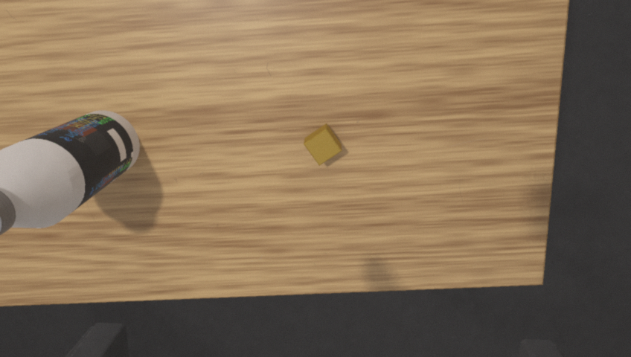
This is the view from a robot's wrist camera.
- What's the distance to the bottle at (63, 168) from the camera position? [centimetres] Answer in a sentence.
- From the look of it, the bottle at (63, 168) is 31.6 centimetres from the camera.
- Find which of the surface at (286, 7) and the surface at (487, 245) lies farther from the camera. Answer in a sentence.
- Comparing the surface at (286, 7) with the surface at (487, 245), the object at greater depth is the surface at (487, 245).
- Roughly how far is the cube at (322, 144) from the bottle at (63, 168) in the actual scene? [centimetres] Answer in a sentence.
- A straight line from the cube at (322, 144) to the bottle at (63, 168) would be 19.1 centimetres long.
- From the camera's point of view, is the surface at (56, 127) more than 65 centimetres away? True or false?
- False.
- I'd like the distance from the camera to the cube at (322, 144). [centimetres] Answer in a sentence.
- From where the picture was taken, the cube at (322, 144) is about 40.2 centimetres away.
- The surface at (27, 50) further away than the surface at (463, 298)? True or false?
- False.
- Could you estimate how far the surface at (514, 70) is from the camera? [centimetres] Answer in a sentence.
- Relative to the camera, the surface at (514, 70) sits at a depth of 40.0 centimetres.
